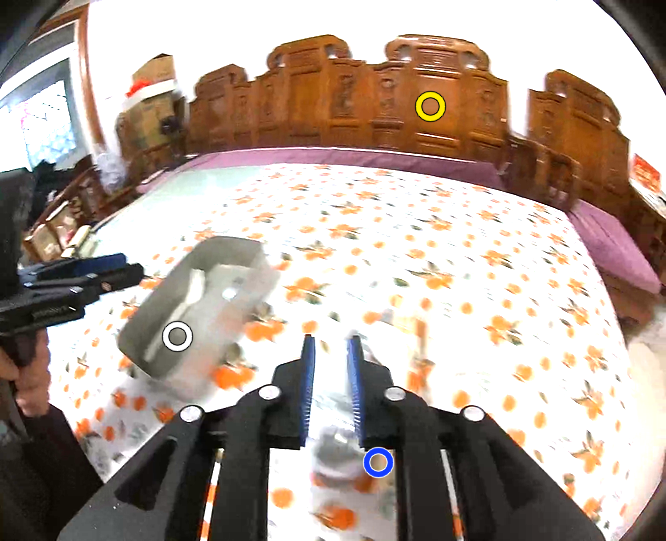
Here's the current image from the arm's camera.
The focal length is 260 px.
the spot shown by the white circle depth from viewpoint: 10.9 inches.
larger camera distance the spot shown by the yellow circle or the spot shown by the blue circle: The spot shown by the yellow circle.
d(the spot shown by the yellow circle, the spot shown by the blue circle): 51.3 inches.
